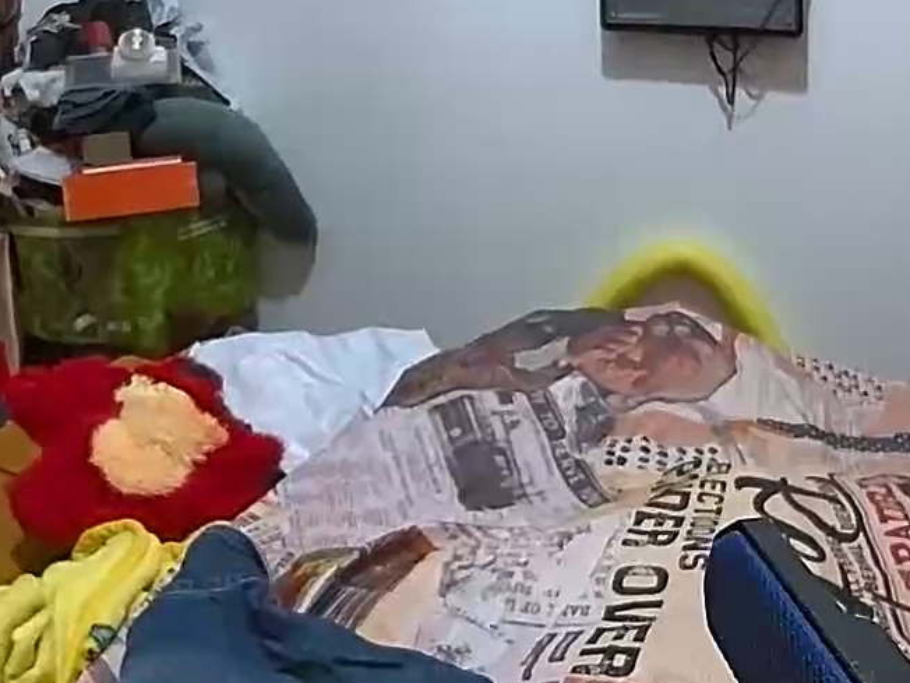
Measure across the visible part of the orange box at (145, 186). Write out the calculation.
Real size ≈ 28.6 cm
Edge pixels: (63, 197), (197, 180)
Size in the image = sqrt((197 - 63)^2 + (197 - 180)^2) = 135 px
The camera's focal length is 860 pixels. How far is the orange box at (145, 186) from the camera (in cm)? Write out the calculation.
Depth = focal length * real size / size in the image = 860 * 28.6 / 135 = 182.2 cm
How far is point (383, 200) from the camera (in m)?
2.021
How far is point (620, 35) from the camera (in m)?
1.651
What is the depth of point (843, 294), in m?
1.533
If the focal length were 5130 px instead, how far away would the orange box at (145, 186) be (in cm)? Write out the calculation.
Depth = focal length * real size / size in the image = 5130 * 28.6 / 135 = 1086.8 cm
